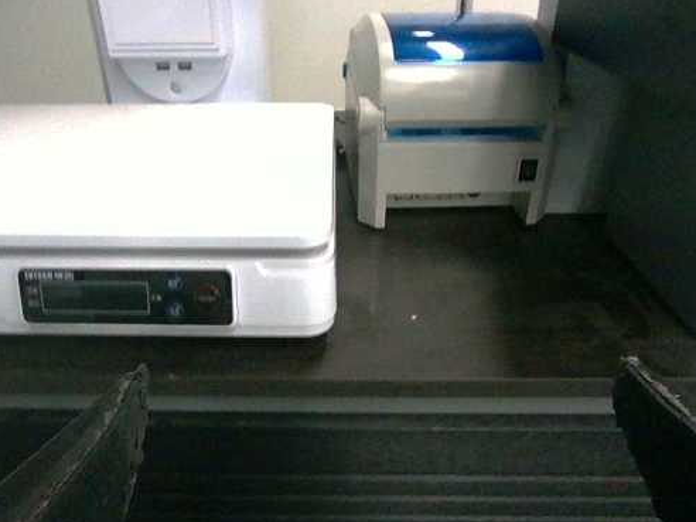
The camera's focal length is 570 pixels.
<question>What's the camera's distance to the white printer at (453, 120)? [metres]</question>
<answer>0.485 metres.</answer>
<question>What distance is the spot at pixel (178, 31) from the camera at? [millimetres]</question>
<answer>574 millimetres.</answer>
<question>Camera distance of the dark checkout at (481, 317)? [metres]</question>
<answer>0.423 metres.</answer>
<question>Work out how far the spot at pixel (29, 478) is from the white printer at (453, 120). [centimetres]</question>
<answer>45.7 centimetres.</answer>
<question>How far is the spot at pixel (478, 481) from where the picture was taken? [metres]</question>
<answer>0.409 metres.</answer>
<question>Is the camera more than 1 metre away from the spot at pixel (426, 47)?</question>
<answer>No.</answer>
